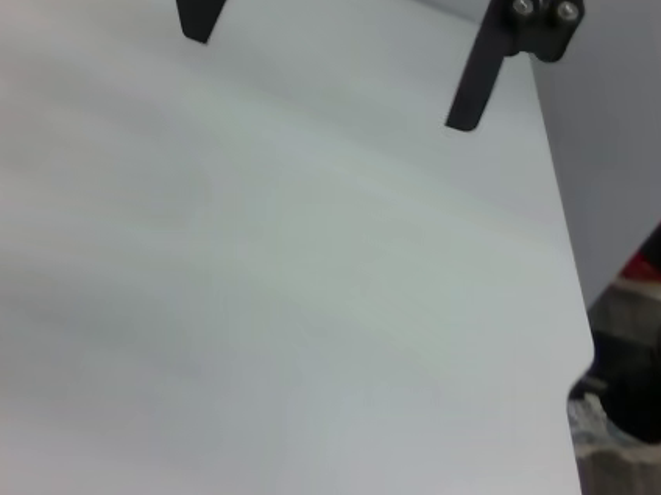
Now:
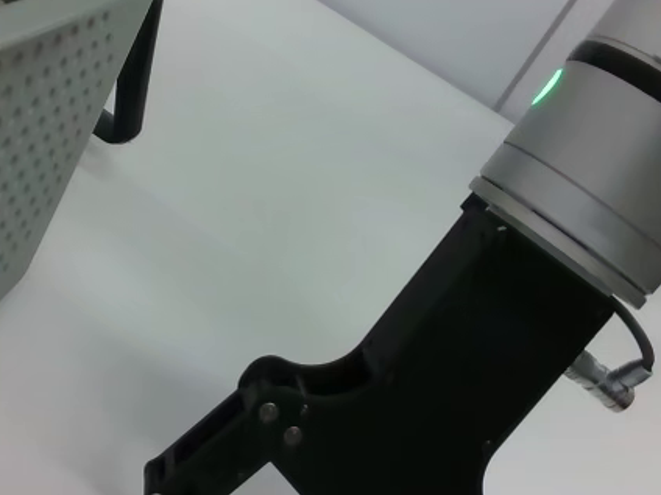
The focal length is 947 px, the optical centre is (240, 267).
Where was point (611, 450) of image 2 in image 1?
[485, 330]
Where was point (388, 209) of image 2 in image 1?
[214, 116]
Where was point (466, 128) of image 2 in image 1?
out of view
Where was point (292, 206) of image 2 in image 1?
[106, 148]
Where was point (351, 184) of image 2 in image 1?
[168, 97]
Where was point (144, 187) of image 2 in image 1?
out of view
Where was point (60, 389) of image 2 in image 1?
out of view
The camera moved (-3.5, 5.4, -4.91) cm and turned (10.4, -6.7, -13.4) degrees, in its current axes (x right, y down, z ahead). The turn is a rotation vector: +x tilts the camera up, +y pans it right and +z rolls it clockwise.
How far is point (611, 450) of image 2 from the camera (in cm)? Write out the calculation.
Same point in image 1: (485, 330)
Lens distortion: small
Without the rotation = (485, 330) rotated by (-10.4, 6.7, 13.4) degrees = (574, 585)
Parallax in y = 585 − 450 = 135 px
Pixels from centre = 585 − 267 = 318 px
Depth = (focal length × move down − pixels from centre × move ahead) / parallax = (947 × 5.4 − 318 × (-4.91)) / 135 = (5113.8 − (-1561.38)) / 135 = 6675.18 / 135 = 49.4 cm
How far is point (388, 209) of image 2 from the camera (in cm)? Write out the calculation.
Same point in image 1: (214, 116)
Lens distortion: small
Without the rotation = (214, 116) rotated by (-10.4, 6.7, 13.4) degrees = (339, 298)
Parallax in y = 298 − 209 = 89 px
Pixels from centre = 298 − 267 = 31 px
Depth = (focal length × move down − pixels from centre × move ahead) / parallax = (947 × 5.4 − 31 × (-4.91)) / 89 = (5113.8 − (-152.21)) / 89 = 5266.01 / 89 = 59.2 cm
